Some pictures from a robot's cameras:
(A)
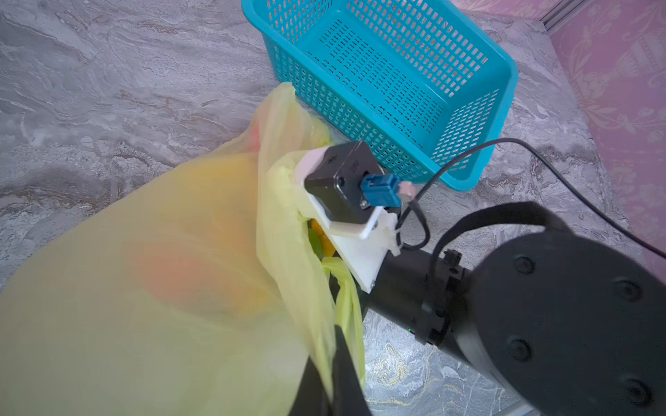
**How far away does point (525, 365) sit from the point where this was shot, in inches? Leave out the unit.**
3.1

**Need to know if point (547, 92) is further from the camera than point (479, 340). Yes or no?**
yes

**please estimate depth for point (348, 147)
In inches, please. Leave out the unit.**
5.0

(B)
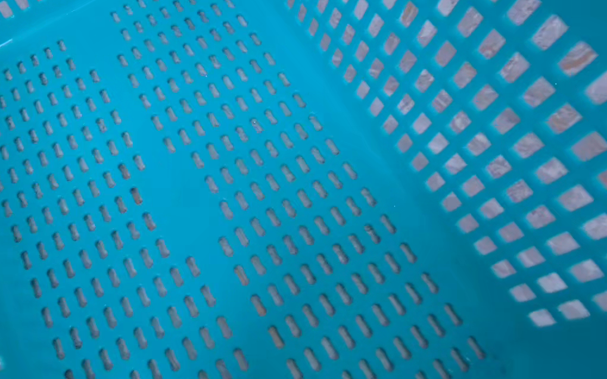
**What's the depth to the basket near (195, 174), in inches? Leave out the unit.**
7.9

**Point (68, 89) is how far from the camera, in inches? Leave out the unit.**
8.3

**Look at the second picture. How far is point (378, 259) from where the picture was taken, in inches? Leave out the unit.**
7.8

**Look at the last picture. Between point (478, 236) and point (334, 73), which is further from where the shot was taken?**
point (334, 73)

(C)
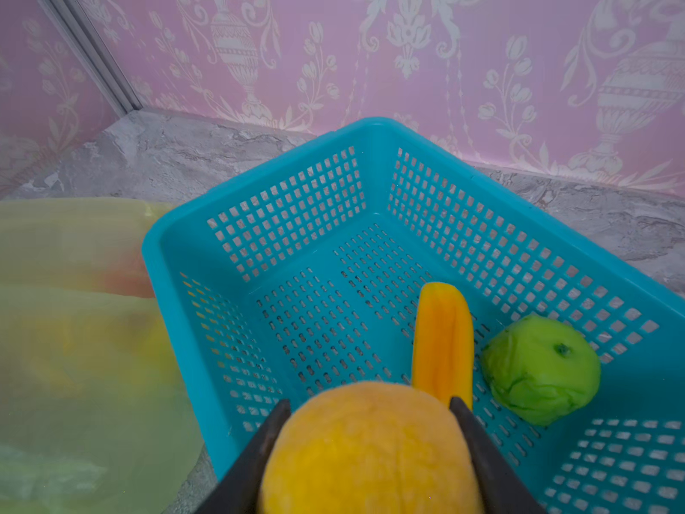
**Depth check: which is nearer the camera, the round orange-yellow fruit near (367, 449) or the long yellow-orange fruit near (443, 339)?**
round orange-yellow fruit

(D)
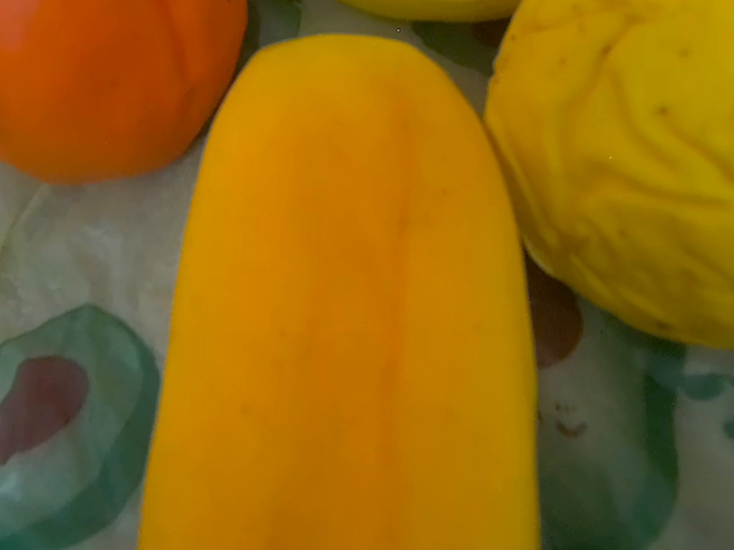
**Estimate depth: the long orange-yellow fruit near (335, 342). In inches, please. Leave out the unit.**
2.8

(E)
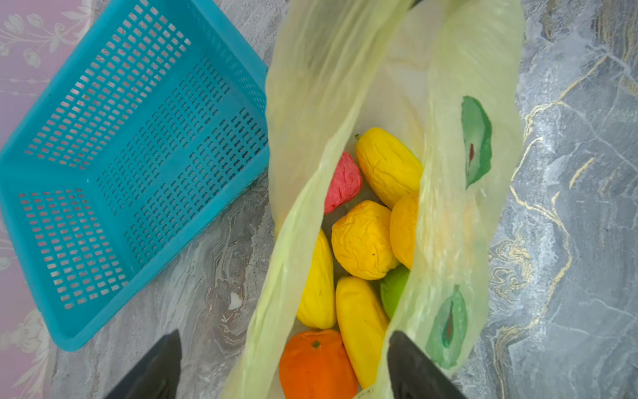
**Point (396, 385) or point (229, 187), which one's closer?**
point (396, 385)

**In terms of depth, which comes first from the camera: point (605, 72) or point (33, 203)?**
point (605, 72)

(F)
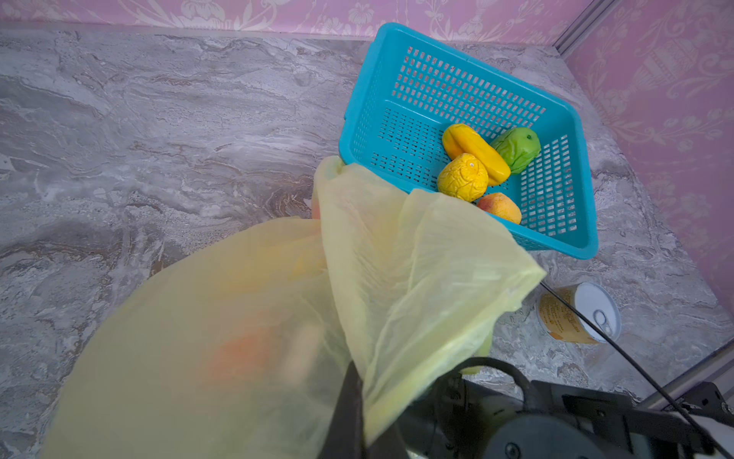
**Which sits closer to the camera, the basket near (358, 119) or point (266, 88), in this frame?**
basket near (358, 119)

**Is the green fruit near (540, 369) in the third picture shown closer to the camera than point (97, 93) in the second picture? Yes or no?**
yes

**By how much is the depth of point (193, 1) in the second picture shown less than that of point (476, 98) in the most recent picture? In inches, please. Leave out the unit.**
7.9

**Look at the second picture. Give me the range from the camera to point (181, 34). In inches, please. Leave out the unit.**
9.0

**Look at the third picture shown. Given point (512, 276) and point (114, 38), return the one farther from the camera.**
point (114, 38)

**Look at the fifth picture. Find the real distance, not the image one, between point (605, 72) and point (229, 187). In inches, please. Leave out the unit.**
13.9

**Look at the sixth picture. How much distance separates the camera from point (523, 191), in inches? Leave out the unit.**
18.1

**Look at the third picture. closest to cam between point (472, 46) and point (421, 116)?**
point (472, 46)

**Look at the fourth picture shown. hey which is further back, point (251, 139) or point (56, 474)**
point (56, 474)

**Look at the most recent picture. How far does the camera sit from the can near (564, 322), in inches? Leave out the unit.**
14.2

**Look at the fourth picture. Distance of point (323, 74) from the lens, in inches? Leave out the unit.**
3.3

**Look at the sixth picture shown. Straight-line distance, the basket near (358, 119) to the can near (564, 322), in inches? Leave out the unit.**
15.0

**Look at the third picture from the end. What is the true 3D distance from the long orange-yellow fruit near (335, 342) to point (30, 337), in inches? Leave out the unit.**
3.5

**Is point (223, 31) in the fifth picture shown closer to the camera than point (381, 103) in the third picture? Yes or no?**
yes

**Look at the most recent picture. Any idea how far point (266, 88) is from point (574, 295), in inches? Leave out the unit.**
21.5

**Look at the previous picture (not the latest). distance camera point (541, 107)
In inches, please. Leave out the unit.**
11.7

